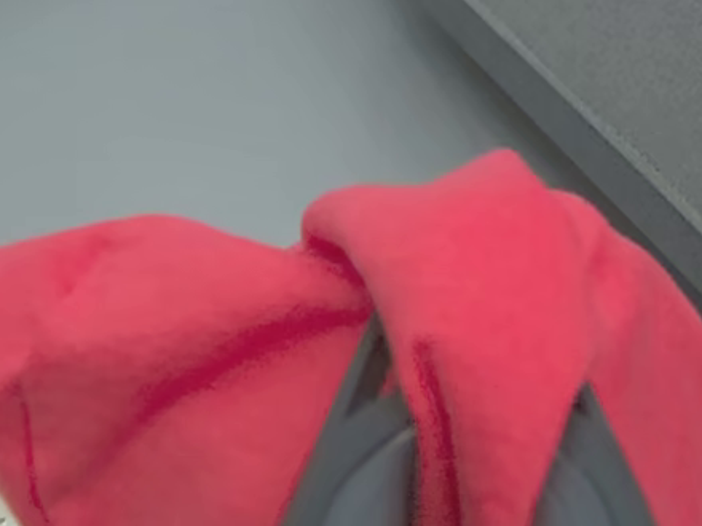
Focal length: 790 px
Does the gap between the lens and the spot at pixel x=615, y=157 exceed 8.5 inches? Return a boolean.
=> True
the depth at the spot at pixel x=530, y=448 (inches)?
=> Close to 2.7 inches.
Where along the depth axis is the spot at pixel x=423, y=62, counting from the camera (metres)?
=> Approximately 0.635 metres.
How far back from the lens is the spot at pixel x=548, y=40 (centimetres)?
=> That's 44.8 centimetres.
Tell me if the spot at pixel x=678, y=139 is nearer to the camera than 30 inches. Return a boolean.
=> True
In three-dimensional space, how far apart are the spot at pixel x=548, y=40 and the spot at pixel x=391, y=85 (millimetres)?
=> roughly 191 millimetres
